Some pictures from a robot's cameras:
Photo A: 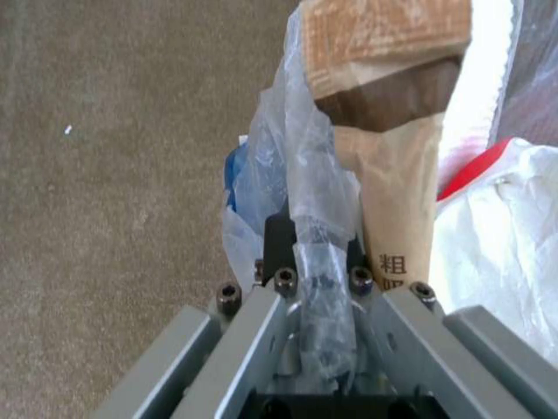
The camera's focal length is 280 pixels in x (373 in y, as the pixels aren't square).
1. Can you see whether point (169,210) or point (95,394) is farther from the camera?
point (169,210)
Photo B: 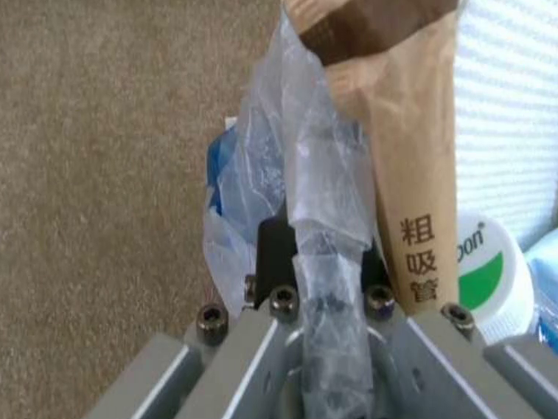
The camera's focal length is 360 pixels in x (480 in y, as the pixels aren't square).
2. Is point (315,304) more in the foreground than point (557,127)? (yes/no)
Yes.
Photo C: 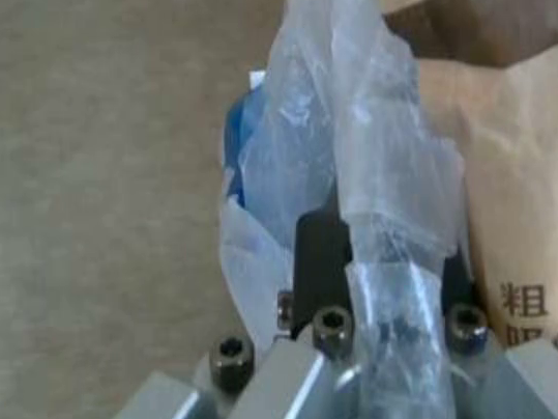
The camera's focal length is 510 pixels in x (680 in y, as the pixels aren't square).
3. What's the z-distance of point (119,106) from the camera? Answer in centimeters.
45.3
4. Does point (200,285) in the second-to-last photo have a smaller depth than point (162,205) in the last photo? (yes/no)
Yes.
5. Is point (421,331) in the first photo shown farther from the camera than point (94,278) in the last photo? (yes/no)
No.
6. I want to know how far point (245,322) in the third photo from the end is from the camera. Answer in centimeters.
8.0
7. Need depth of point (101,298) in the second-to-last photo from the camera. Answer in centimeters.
33.9
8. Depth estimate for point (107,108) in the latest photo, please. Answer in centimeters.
45.0
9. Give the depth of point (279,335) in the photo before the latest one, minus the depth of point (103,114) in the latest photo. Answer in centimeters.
-35.8
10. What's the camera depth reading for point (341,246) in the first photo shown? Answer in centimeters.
11.1
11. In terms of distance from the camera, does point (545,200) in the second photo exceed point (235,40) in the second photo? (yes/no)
No.
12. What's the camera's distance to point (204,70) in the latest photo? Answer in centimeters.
48.4
